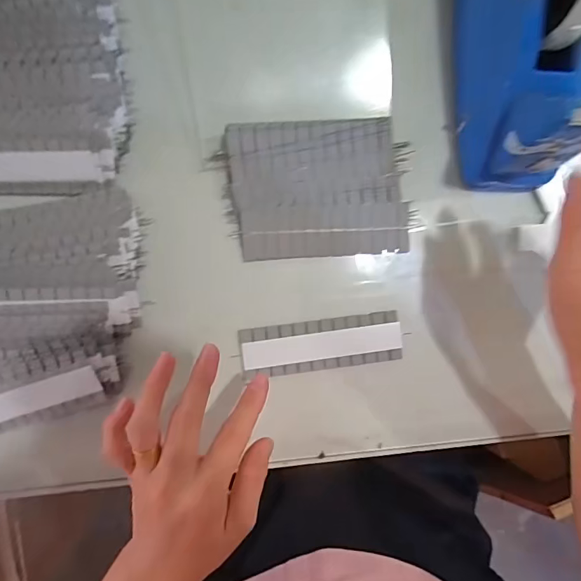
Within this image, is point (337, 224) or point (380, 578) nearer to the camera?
point (337, 224)

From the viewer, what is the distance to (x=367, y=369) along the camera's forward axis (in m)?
0.338

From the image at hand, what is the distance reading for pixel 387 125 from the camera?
1.081 ft

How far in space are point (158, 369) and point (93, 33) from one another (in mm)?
247

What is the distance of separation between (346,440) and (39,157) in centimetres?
31.4

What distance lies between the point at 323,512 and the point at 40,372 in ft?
0.854

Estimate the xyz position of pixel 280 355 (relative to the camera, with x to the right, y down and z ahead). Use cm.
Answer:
(-0.8, 5.0, 33.4)

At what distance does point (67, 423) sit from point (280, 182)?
240mm

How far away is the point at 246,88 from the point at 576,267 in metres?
0.268

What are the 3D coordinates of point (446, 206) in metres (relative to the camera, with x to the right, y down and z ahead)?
(0.127, -0.068, 0.348)

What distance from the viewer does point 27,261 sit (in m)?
0.303

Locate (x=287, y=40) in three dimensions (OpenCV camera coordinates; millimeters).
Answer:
(-3, -203, 347)

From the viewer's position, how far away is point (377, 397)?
1.111ft

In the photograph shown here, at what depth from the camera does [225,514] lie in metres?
0.267

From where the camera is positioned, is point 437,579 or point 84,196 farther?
point 437,579

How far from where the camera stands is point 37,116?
1.009 feet

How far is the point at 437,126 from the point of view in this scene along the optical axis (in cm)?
35.2

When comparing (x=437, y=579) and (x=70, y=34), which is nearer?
(x=70, y=34)

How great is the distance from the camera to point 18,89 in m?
0.306

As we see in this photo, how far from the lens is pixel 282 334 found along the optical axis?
0.335 metres

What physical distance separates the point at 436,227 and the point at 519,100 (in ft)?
0.339
